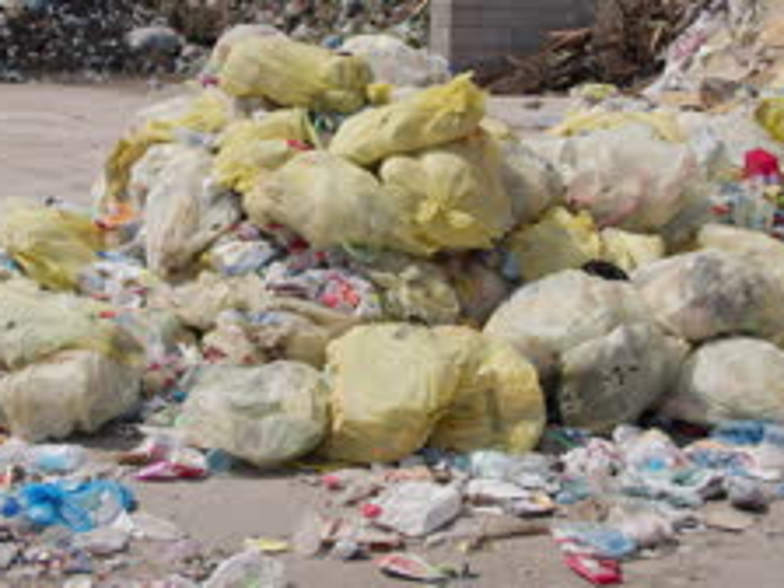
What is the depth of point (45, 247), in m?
4.801
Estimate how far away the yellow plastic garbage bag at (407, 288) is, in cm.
415.6
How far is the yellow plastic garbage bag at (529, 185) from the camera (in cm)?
460.2
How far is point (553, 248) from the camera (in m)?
4.480
